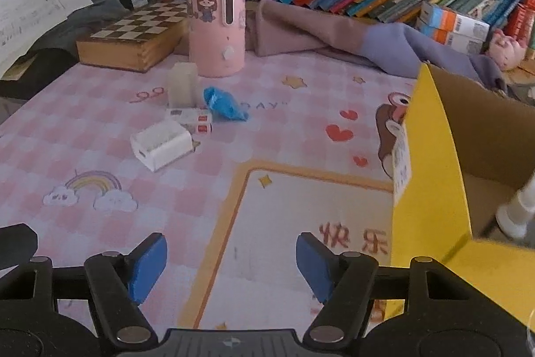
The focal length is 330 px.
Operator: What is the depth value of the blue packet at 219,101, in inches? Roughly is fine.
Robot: The camera is 15 inches from the blue packet at 219,101.
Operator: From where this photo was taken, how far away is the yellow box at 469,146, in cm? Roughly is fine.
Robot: Approximately 31 centimeters.
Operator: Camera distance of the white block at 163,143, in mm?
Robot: Around 326 millimeters.
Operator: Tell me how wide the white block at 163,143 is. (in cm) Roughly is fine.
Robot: About 6 centimeters across.
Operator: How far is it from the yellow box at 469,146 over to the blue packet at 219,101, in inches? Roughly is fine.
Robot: Close to 12 inches.
